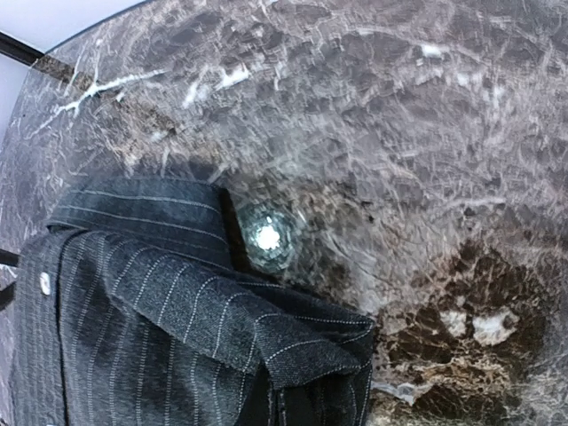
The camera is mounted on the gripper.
Depth reading at the spot at x=277, y=318, in centimetres? Roughly is fine. Write numbers in words. -> nine centimetres
How far back is the spot at x=98, y=165 relative to the spot at x=409, y=205, as seen by the camera, in centimetres? Roughly is fine. Write numbers in words. -> nine centimetres
Is it more than 8 centimetres from the camera to the spot at x=219, y=230? -> yes
Depth-wise, which is further back, the spot at x=461, y=398 or the spot at x=425, y=95? -> the spot at x=425, y=95
